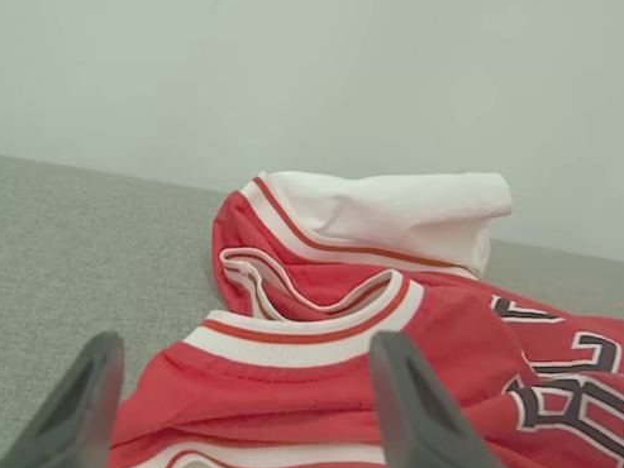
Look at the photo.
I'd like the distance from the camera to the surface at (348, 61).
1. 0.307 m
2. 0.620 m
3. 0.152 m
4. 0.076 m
2
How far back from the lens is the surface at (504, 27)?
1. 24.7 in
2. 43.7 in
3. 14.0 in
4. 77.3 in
1
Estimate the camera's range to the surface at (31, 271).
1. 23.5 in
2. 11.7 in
2
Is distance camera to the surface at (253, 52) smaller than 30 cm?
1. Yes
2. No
2
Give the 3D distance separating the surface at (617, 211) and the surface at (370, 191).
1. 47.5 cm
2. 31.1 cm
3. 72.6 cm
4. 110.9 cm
1
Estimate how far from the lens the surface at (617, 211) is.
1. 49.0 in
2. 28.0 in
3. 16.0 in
2
